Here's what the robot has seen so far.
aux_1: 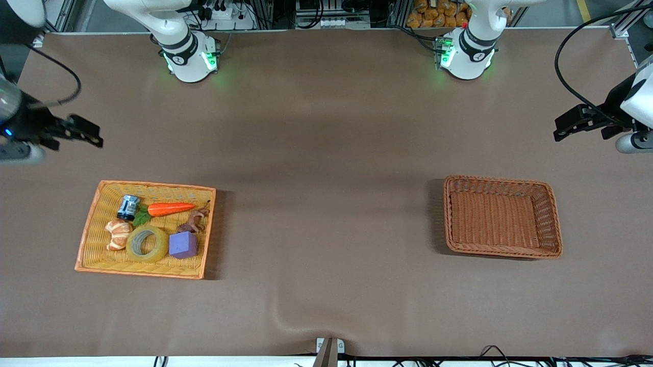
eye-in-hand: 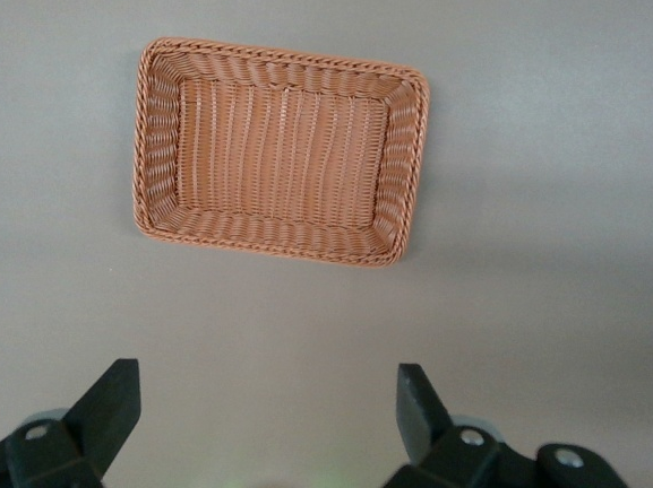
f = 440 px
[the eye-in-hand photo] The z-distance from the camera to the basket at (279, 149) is 587 millimeters.
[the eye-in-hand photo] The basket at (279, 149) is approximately 239 millimeters in width.
